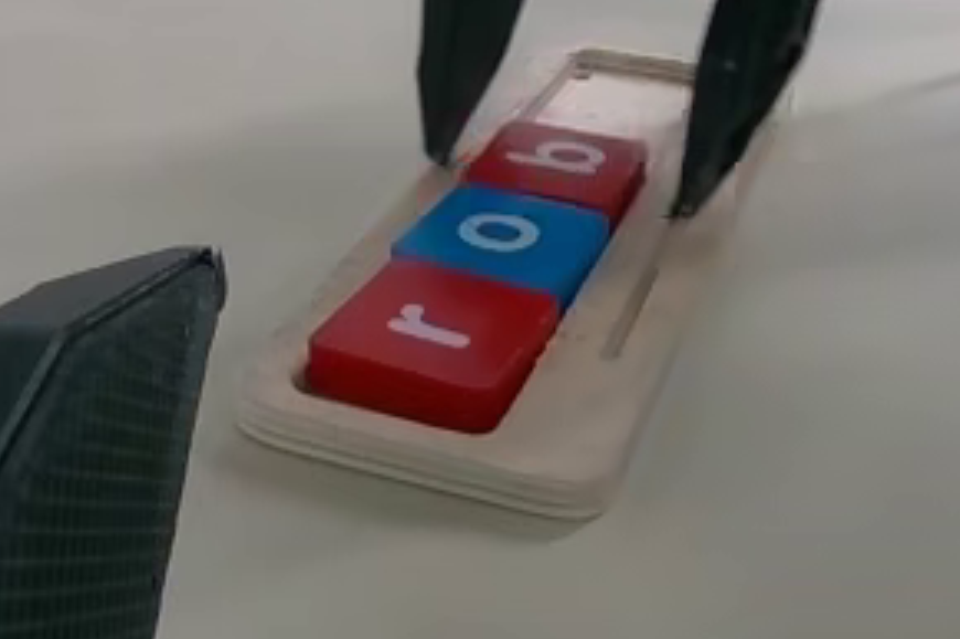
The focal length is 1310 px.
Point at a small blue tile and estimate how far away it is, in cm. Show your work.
Location: (521, 240)
Opposite edges: (430, 215), (595, 263)
Size in pixels = √((595 - 430)² + (263 - 215)²) = 172 px
Actual size ≈ 3.0 cm
Depth = focal length × actual size / size in pixels = 1310 × 3.0 / 172 = 22.8 cm
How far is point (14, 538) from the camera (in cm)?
6.6
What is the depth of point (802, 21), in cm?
23.9
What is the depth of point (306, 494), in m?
0.19
